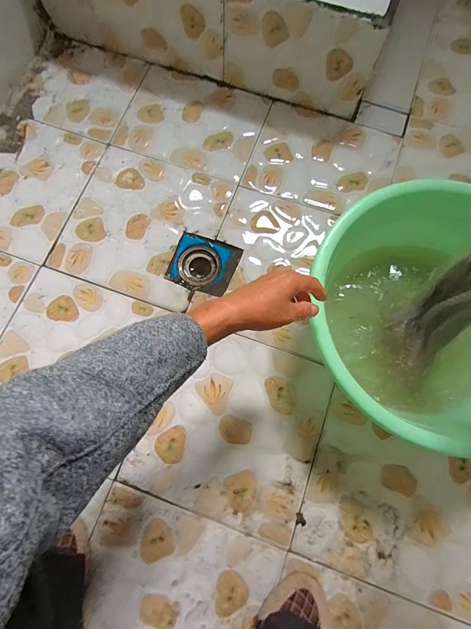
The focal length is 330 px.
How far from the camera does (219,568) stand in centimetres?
51.8

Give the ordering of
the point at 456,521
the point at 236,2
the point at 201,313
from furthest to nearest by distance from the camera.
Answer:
the point at 236,2, the point at 456,521, the point at 201,313

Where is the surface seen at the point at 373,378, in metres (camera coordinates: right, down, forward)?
(0.235, 0.108, 0.561)

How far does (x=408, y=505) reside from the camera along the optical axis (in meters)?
0.54

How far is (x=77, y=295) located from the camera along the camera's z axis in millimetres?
645

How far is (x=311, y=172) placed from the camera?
70.8 centimetres

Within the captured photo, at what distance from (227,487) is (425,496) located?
0.33 m

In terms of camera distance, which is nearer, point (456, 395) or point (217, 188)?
point (456, 395)

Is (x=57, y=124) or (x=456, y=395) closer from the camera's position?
(x=456, y=395)

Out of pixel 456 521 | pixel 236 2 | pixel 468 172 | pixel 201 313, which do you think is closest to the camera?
pixel 201 313

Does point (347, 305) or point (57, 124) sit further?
point (57, 124)

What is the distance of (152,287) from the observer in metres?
0.64

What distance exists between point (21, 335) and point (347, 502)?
2.136 ft

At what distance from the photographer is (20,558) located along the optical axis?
185mm

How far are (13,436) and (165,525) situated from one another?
1.414 ft

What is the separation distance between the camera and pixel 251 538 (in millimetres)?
528

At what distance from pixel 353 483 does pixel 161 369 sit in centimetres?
44.9

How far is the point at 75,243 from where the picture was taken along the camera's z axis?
66.5 centimetres

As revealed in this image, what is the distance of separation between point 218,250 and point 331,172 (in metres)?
0.30

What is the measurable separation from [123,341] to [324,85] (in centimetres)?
70.4

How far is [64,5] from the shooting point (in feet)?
2.30

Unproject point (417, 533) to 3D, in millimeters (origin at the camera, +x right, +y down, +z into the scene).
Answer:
(294, 354, 532)

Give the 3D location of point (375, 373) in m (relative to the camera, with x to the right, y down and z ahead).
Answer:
(0.239, 0.101, 0.564)
